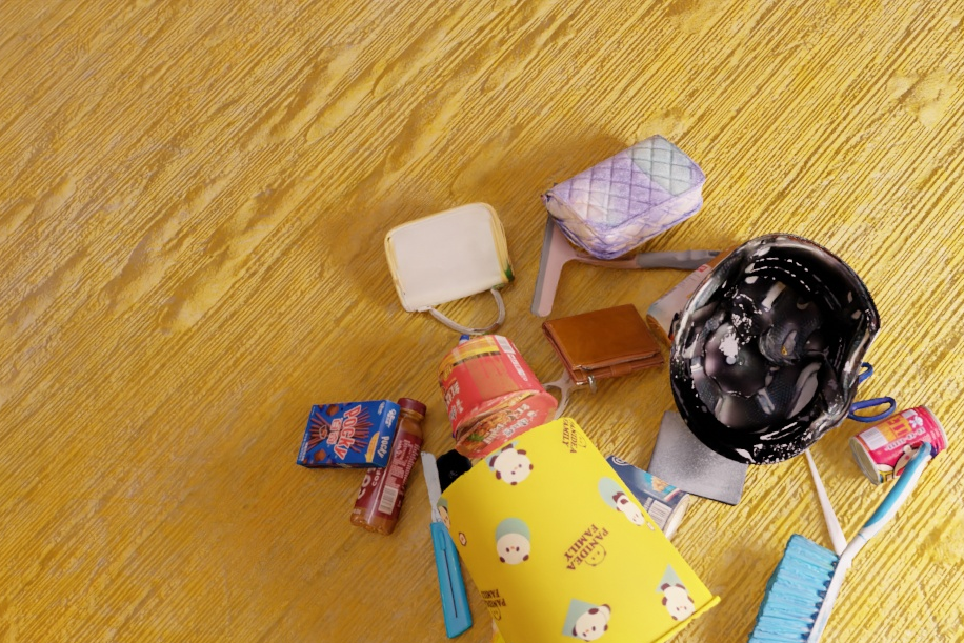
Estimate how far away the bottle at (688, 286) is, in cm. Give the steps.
Edge pixels: (735, 246), (666, 346)
True size across the view ≈ 15.7 cm
Size in the image = √((735 - 666)² + (346 - 246)²) = 121 px
Focal length ≈ 970 px
Depth = focal length · true size / size in the image = 970 · 15.7 / 121 = 125.9 cm
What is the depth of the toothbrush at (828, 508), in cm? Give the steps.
Edge pixels: (810, 450), (842, 553)
True size across the view ≈ 12.9 cm
Size in the image = √((842 - 810)² + (553 - 450)²) = 108 px
Depth = focal length · true size / size in the image = 970 · 12.9 / 108 = 115.9 cm
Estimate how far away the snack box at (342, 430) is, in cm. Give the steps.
Edge pixels: (303, 434), (395, 434)
True size across the view ≈ 11.9 cm
Size in the image = 395 - 303 = 92 px
Depth = focal length · true size / size in the image = 970 · 11.9 / 92 = 125.5 cm
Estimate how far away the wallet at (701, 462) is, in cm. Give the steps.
Edge pixels: (656, 438), (743, 487)
True size across the view ≈ 12.4 cm
Size in the image = √((743 - 656)² + (487 - 438)²) = 100 px
Depth = focal length · true size / size in the image = 970 · 12.4 / 100 = 120.3 cm
